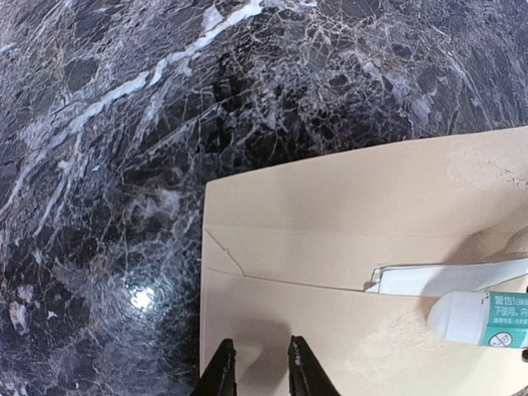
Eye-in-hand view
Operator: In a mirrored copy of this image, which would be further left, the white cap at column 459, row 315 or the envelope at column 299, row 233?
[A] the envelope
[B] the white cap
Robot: B
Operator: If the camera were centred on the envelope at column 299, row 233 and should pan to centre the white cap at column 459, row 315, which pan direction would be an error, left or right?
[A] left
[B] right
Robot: A
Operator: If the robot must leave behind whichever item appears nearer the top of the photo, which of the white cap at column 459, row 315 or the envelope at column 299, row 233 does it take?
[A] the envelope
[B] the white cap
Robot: B
